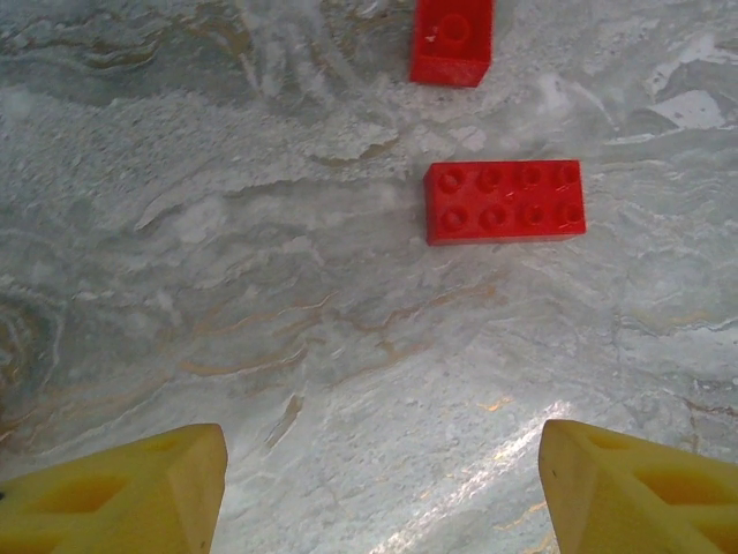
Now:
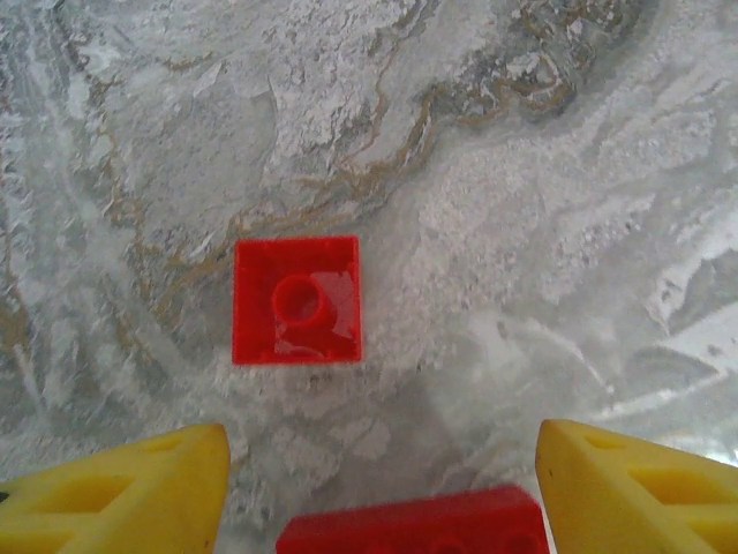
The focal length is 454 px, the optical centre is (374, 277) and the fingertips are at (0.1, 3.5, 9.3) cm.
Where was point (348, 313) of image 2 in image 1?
[484, 43]
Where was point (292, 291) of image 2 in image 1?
[451, 24]
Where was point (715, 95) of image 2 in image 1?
out of view
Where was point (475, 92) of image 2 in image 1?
out of view
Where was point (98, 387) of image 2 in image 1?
[299, 87]
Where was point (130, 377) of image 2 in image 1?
[321, 84]
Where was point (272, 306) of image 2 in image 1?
[439, 30]
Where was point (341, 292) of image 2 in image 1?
[480, 32]
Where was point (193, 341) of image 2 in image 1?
[363, 67]
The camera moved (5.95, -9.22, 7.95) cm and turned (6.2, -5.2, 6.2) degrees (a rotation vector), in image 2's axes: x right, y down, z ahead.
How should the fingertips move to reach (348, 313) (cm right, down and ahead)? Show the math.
Same point in image 1: (484, 43)
Lens distortion: small
Corrected for the turn = (484, 43) rotated by (-6.2, 5.2, -6.2) degrees = (499, 85)
Shift in y = 85 − 313 = -228 px
Pixels from centre = 85 − 277 = -192 px
Depth = (focal length × move down − pixels from centre × move ahead) ÷ shift = (454 × (-9.22) − (-192) × 7.95) ÷ (-228) = (-4185.88 − (-1526.4)) ÷ (-228) = -2659.48 ÷ (-228) = 11.7 cm
Right of the camera = (x − centre x) × depth ÷ focal length = (348 − 374) × 11.7 ÷ 454 = -0.7 cm
Down from the camera = (y − centre y) × depth ÷ focal length = (313 − 277) × 11.7 ÷ 454 = 0.9 cm
From the fingertips = (right, down, depth) − fingertips = (-0.7, 0.9, 11.7) − (0.1, 3.5, 9.3) = (-0.8, -2.6, 2.4) cm
If I closed now, would that point be between the fingertips? no
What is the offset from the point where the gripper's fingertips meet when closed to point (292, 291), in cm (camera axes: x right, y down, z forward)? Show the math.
Same point in image 1: (451, 24)
Lens distortion: small
Corrected for the turn = (451, 24) rotated by (-6.2, 5.2, -6.2) degrees = (464, 73)
Shift in y = 73 − 291 = -218 px
Pixels from centre = 73 − 277 = -204 px
Depth = (focal length × move down − pixels from centre × move ahead) ÷ shift = (454 × (-9.22) − (-204) × 7.95) ÷ (-218) = (-4185.88 − (-1621.8)) ÷ (-218) = -2564.08 ÷ (-218) = 11.8 cm
Right of the camera = (x − centre x) × depth ÷ focal length = (292 − 374) × 11.8 ÷ 454 = -2.1 cm
Down from the camera = (y − centre y) × depth ÷ focal length = (291 − 277) × 11.8 ÷ 454 = 0.4 cm
From the fingertips = (right, down, depth) − fingertips = (-2.1, 0.4, 11.8) − (0.1, 3.5, 9.3) = (-2.2, -3.1, 2.5) cm
If I closed now, would that point be between the fingertips? no
